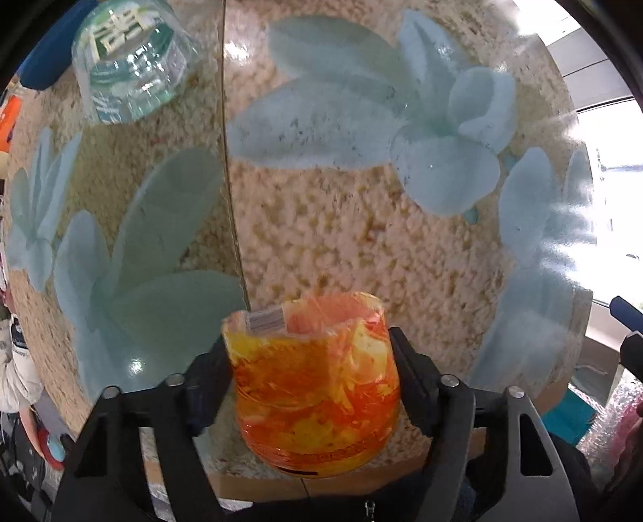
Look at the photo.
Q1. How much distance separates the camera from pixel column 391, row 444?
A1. about 5.5 in

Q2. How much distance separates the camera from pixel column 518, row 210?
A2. about 4.5 in

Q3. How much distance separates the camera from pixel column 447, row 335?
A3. about 4.9 in

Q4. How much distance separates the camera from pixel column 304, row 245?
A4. about 4.4 in

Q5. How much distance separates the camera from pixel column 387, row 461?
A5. about 5.6 in

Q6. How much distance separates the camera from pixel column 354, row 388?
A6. about 2.8 in

